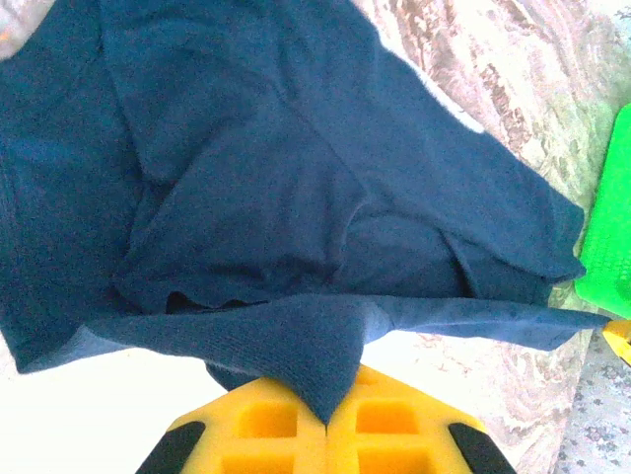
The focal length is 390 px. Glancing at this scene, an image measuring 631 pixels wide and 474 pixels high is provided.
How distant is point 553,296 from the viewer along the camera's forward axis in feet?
1.841

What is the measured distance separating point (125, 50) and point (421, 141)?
240 millimetres

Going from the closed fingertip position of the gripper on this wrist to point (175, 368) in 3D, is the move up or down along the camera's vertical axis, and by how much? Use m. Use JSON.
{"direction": "down", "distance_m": 0.052}

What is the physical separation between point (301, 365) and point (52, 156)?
191mm

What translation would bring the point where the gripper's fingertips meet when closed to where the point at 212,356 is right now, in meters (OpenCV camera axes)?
(-0.028, -0.006, 0.002)

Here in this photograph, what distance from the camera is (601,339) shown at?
0.720 metres

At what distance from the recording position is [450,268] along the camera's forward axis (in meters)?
0.398

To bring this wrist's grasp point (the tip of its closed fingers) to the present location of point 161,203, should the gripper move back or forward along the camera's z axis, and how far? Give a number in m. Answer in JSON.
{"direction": "forward", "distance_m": 0.140}

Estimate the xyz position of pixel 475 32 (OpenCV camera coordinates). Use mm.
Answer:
(152, -201, 376)

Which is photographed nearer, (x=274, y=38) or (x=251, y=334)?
(x=251, y=334)

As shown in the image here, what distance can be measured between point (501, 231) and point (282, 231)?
0.277m

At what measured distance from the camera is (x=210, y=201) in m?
0.250

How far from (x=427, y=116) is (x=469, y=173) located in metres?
0.087

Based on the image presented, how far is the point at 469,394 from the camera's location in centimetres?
47.1

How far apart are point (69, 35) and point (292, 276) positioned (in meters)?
0.196

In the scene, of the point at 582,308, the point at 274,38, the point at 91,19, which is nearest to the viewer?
the point at 91,19

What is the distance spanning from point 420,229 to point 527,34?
26.4 centimetres

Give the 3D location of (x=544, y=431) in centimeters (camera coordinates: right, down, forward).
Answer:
(36.4, 31.3, 62.0)

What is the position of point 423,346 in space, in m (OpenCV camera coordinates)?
(0.108, 0.113, 0.403)

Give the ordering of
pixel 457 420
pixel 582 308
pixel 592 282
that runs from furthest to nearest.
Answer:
pixel 582 308
pixel 592 282
pixel 457 420

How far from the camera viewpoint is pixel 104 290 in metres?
0.221

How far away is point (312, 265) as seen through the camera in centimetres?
30.1

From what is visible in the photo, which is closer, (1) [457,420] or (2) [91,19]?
(1) [457,420]

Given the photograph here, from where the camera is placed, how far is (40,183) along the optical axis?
0.645ft

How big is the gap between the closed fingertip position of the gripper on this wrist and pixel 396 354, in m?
0.307

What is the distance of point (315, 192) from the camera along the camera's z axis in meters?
0.296

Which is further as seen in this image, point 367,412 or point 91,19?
point 91,19
